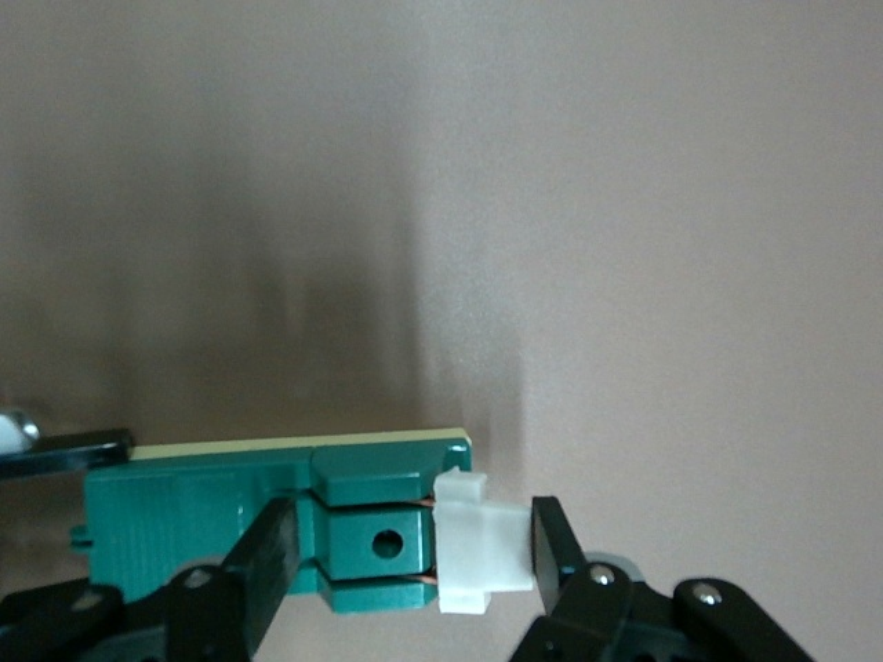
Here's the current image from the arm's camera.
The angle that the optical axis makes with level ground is 83 deg.
